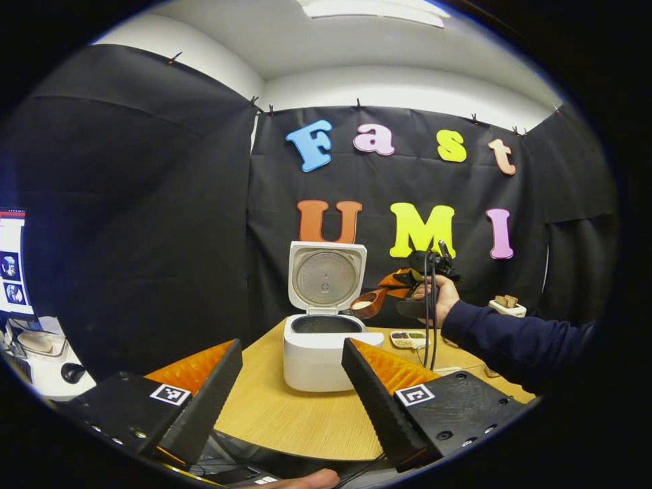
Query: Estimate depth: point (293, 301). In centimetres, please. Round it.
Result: Looks like 63 centimetres.
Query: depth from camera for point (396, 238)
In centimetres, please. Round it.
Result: Estimated at 98 centimetres.
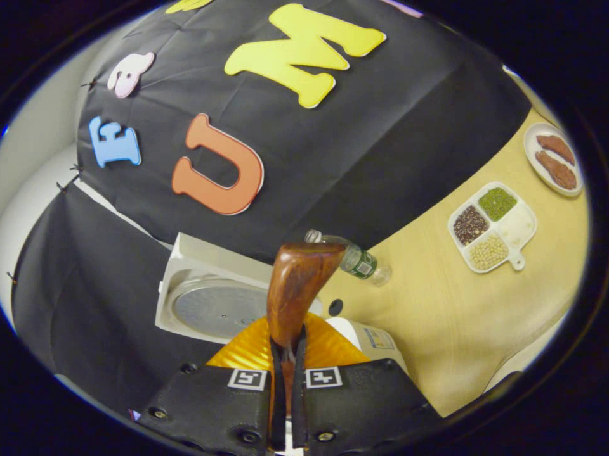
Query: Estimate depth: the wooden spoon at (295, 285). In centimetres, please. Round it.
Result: Looks like 9 centimetres.
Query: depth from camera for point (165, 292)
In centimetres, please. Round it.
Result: Estimated at 20 centimetres.
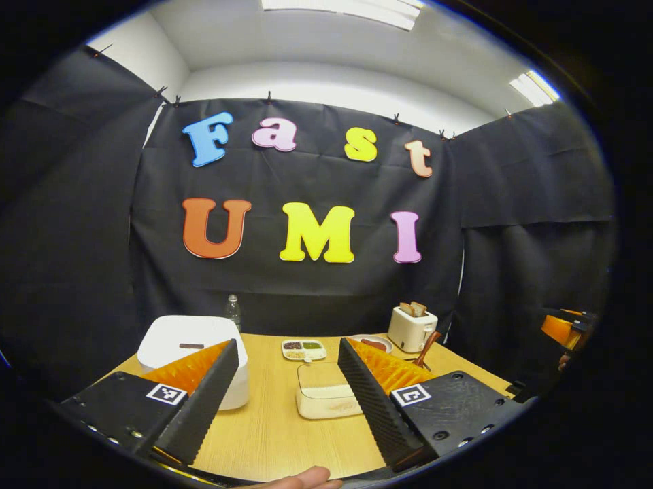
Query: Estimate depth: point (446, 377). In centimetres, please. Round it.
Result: Looks like 7 centimetres.
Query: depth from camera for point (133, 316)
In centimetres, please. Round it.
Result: Estimated at 62 centimetres.
